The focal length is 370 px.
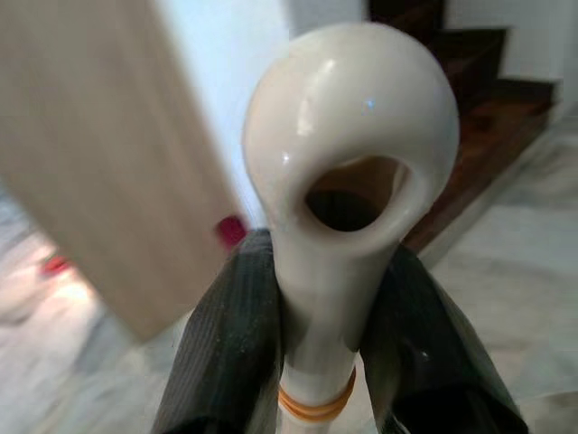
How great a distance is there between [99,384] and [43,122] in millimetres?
709

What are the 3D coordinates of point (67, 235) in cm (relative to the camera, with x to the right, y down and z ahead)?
(-51.6, 4.5, 83.5)

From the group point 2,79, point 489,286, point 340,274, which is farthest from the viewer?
point 489,286

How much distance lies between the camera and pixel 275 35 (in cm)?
54.2

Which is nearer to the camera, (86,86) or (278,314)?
(278,314)

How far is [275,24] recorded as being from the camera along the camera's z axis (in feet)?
1.731

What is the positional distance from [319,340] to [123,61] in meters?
0.887

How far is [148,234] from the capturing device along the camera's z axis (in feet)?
3.121

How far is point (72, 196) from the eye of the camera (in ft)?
2.678

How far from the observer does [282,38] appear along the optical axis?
532 millimetres

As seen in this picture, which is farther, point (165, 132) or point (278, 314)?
point (165, 132)

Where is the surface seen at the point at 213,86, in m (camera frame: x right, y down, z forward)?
(-0.177, -0.285, 0.812)

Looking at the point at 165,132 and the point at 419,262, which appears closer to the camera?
the point at 419,262

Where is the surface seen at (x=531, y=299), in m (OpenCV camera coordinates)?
(0.581, 0.206, 0.899)

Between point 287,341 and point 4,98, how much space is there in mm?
934

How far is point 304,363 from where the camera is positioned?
0.275 feet

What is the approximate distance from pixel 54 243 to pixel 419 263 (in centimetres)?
94.3

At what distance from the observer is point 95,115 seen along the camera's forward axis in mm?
797

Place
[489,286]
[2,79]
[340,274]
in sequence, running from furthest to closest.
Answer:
1. [489,286]
2. [2,79]
3. [340,274]

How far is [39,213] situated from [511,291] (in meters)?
1.130

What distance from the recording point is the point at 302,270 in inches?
2.46

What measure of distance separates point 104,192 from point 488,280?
98.3cm

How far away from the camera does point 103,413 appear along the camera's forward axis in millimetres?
934
